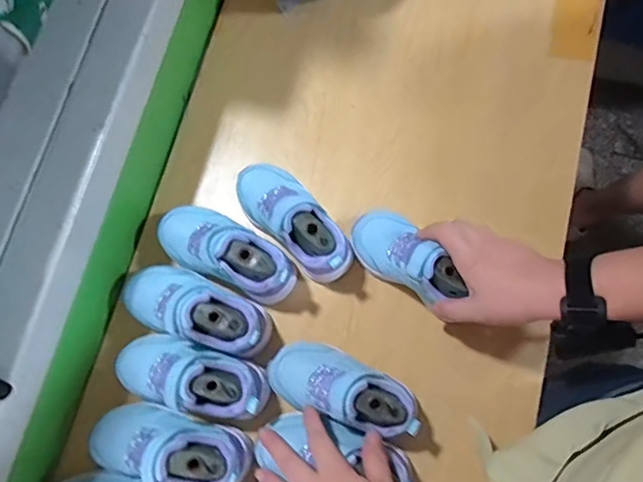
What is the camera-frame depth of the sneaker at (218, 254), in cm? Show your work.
Edge pixels: (160, 220), (295, 285)
True span parallel to the image plane ≈ 15.9 cm
Apparent span = √((295 - 160)² + (285 - 220)²) = 150 px
Focal length ≈ 530 px
Depth = focal length · true span / apparent span = 530 · 15.9 / 150 = 56.2 cm
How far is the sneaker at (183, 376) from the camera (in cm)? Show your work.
Edge pixels: (119, 353), (268, 403)
True span parallel to the image plane ≈ 15.4 cm
Apparent span = √((268 - 119)² + (403 - 353)²) = 157 px
Depth = focal length · true span / apparent span = 530 · 15.4 / 157 = 52.0 cm
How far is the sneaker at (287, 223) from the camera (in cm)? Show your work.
Edge pixels: (242, 170), (345, 273)
True span parallel to the image plane ≈ 15.8 cm
Apparent span = √((345 - 242)² + (273 - 170)²) = 146 px
Depth = focal length · true span / apparent span = 530 · 15.8 / 146 = 57.4 cm
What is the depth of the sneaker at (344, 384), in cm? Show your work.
Edge pixels: (266, 370), (420, 421)
True span parallel to the image plane ≈ 16.6 cm
Apparent span = √((420 - 266)² + (421 - 370)²) = 162 px
Depth = focal length · true span / apparent span = 530 · 16.6 / 162 = 54.3 cm
